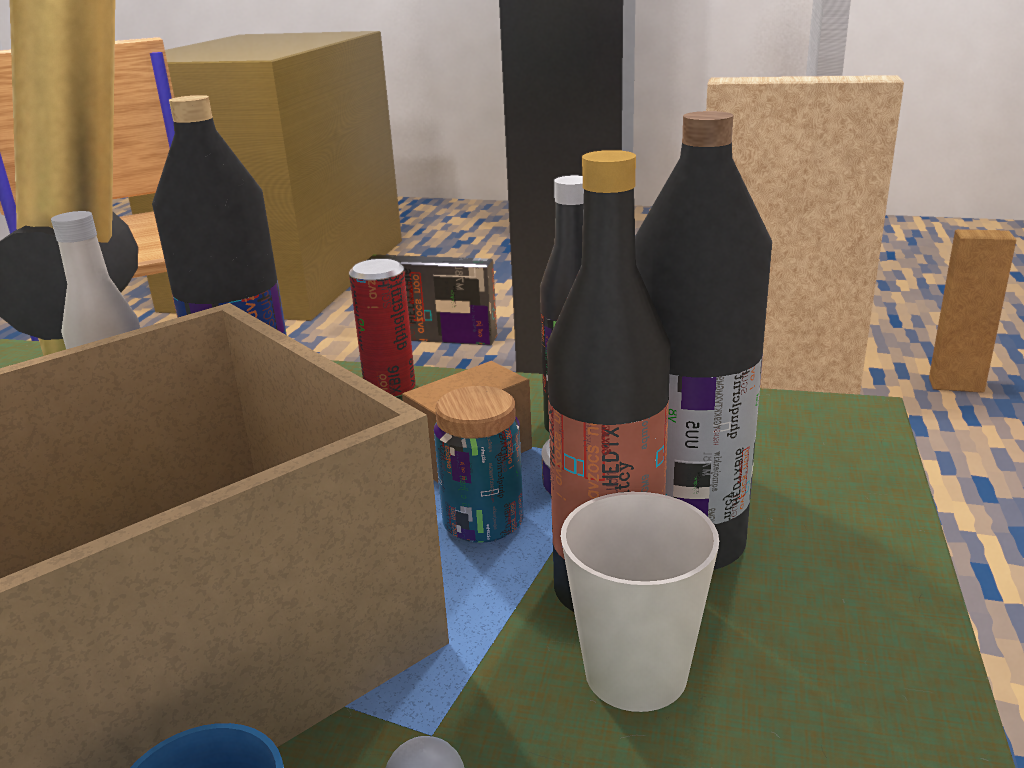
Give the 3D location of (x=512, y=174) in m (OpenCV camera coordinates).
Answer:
(0.001, -0.463, 1.994)

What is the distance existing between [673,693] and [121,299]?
0.534 meters

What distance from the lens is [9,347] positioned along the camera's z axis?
3.553 feet

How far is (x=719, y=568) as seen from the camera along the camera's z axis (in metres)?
0.649

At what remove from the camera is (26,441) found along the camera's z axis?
61.9cm

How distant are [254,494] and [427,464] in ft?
0.357

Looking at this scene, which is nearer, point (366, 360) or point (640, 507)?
point (640, 507)

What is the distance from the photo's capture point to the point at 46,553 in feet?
2.141

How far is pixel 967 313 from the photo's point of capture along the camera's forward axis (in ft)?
6.788

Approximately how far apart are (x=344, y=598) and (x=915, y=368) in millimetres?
2087

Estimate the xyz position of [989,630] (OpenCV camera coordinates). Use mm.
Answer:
(757, 391, 1430)

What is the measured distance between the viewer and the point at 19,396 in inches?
23.88

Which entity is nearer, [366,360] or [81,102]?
[81,102]

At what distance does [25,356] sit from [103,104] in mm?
404

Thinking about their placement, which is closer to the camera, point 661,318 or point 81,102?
point 661,318

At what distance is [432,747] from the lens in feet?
1.520

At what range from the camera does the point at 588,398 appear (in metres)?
0.534

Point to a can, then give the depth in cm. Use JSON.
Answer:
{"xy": [383, 325], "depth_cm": 87.4}
